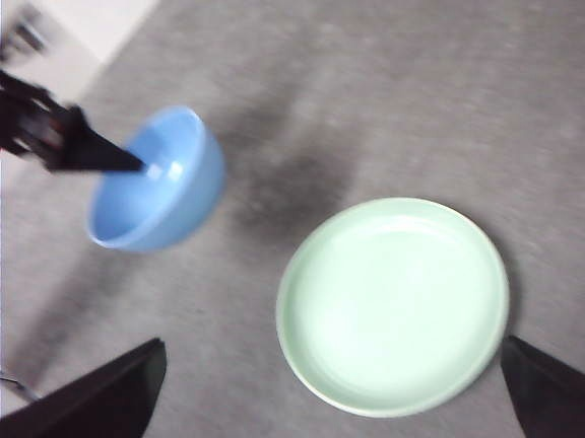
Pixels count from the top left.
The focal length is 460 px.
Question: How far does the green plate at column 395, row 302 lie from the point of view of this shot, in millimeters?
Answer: 411 mm.

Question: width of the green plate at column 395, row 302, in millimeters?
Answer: 201 mm.

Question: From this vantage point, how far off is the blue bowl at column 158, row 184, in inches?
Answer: 17.7 in.

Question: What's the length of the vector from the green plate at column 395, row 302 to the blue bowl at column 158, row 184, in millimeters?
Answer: 256 mm.

